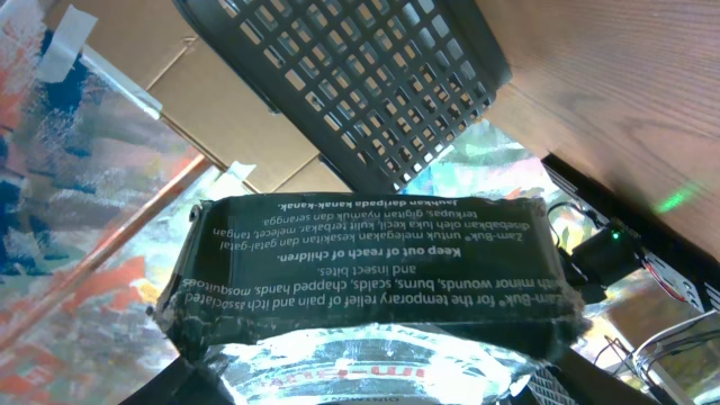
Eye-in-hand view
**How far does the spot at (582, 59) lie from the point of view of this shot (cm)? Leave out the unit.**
32.8

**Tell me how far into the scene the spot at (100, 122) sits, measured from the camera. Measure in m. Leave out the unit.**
0.846

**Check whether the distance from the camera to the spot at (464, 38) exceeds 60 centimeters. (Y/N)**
N

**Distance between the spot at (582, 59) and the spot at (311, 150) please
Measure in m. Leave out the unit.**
0.698

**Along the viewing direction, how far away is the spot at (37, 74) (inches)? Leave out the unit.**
31.0

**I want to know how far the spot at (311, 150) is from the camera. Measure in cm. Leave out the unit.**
94.7

